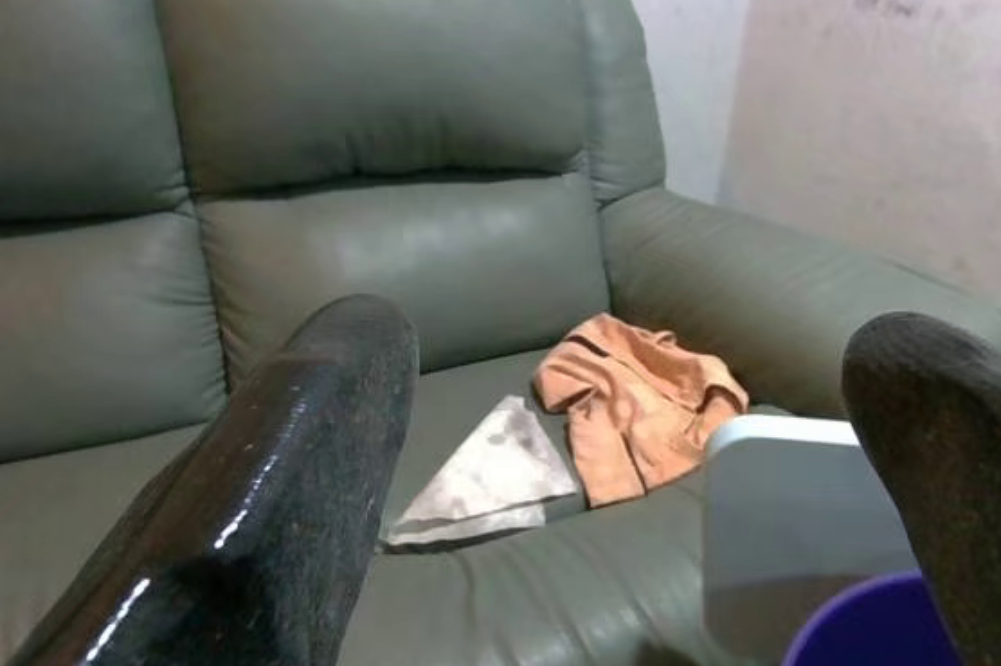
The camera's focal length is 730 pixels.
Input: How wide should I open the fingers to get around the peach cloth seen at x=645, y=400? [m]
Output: 0.199m.
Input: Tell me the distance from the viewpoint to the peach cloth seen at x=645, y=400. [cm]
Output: 85.2cm.
